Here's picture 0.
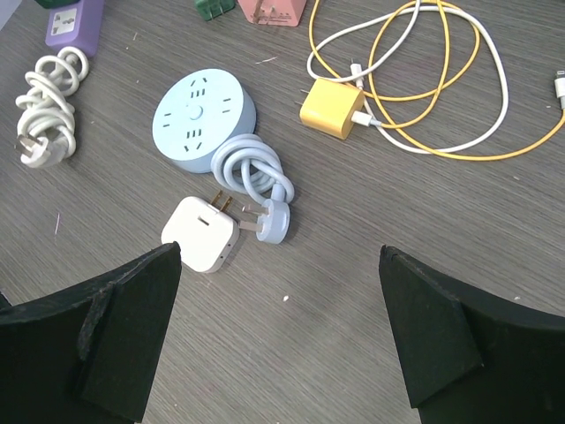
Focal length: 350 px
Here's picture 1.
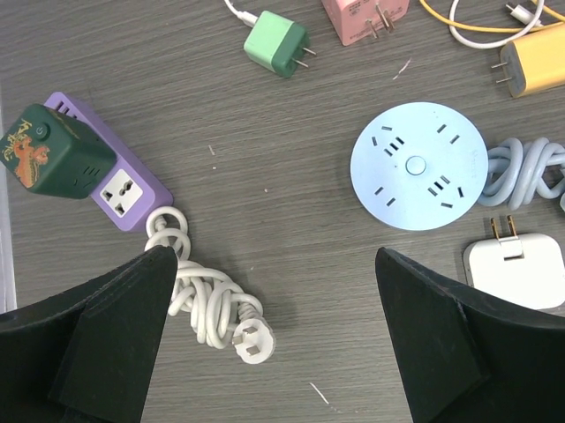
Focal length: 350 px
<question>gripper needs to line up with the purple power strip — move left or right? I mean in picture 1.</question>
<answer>Left</answer>
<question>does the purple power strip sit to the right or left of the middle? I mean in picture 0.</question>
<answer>Left</answer>
